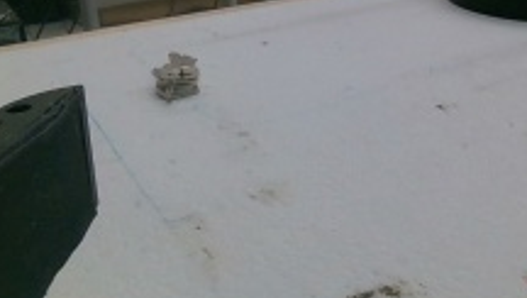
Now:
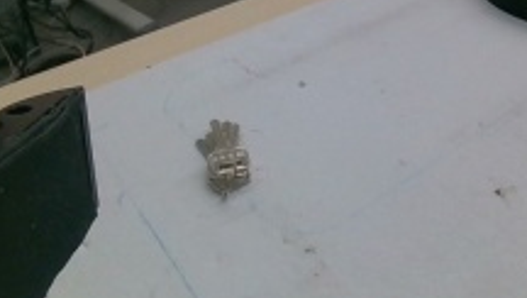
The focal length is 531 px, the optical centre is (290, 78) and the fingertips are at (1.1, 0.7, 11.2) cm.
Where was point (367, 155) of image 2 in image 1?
[315, 81]
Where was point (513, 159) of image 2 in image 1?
[459, 89]
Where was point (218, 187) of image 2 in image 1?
[165, 95]
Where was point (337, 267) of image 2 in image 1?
[268, 143]
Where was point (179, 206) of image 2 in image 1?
[124, 105]
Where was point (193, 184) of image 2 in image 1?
[143, 93]
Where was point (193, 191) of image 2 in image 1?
[142, 98]
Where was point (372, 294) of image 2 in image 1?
[298, 161]
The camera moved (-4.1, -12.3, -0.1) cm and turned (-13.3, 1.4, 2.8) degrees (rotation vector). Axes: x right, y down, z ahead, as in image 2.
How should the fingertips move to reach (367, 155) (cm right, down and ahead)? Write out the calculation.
Match in image 1: (315, 81)
Lens distortion: small
Corrected for the turn = (315, 81) rotated by (13.3, -1.4, -2.8) degrees = (299, -45)
Shift in y = -45 - 155 = -200 px
Pixels from centre = -45 - 78 = -123 px
Depth = (focal length * move down - pixels from centre * move ahead) / shift = (531 * (-12.3) - (-123) * (-0.1)) / (-200) = (-6531.3 - 12.3) / (-200) = -6543.6 / (-200) = 32.7 cm
Right of the camera = (x - centre x) * depth / focal length = (367 - 290) * 32.7 / 531 = 4.7 cm
Down from the camera = (y - centre y) * depth / focal length = (155 - 78) * 32.7 / 531 = 4.7 cm
Offset = (right, down, depth) - fingertips = (4.7, 4.7, 32.7) - (1.1, 0.7, 11.2) = (3.6, 4.0, 21.5) cm
Is that point where the fingertips would close? no
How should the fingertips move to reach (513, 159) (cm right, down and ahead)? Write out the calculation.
Match in image 1: (459, 89)
Lens distortion: small
Corrected for the turn = (459, 89) rotated by (13.3, -1.4, -2.8) degrees = (446, -44)
Shift in y = -44 - 159 = -203 px
Pixels from centre = -44 - 78 = -122 px
Depth = (focal length * move down - pixels from centre * move ahead) / shift = (531 * (-12.3) - (-122) * (-0.1)) / (-203) = (-6531.3 - 12.2) / (-203) = -6543.5 / (-203) = 32.2 cm
Right of the camera = (x - centre x) * depth / focal length = (513 - 290) * 32.2 / 531 = 13.5 cm
Down from the camera = (y - centre y) * depth / focal length = (159 - 78) * 32.2 / 531 = 4.9 cm
Offset = (right, down, depth) - fingertips = (13.5, 4.9, 32.2) - (1.1, 0.7, 11.2) = (12.4, 4.2, 21.0) cm
Is that point where the fingertips would close? no
